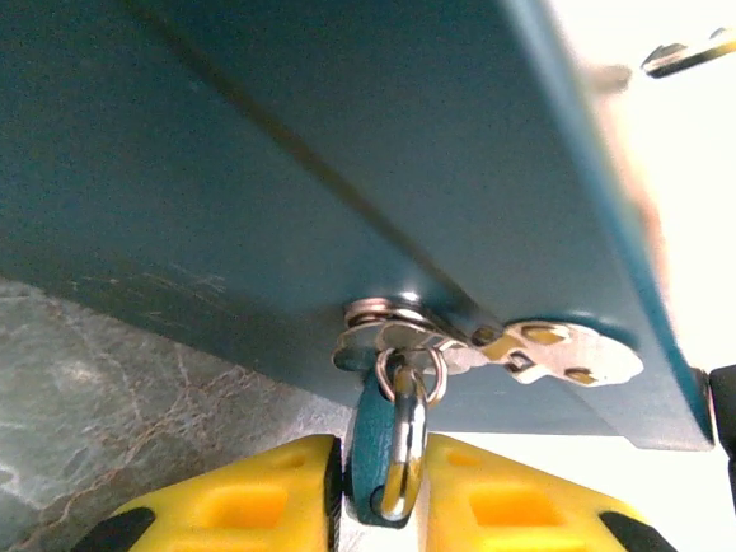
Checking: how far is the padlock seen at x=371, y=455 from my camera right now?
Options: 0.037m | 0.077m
0.077m
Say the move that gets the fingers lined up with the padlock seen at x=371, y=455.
0.001m to the left, 0.013m up
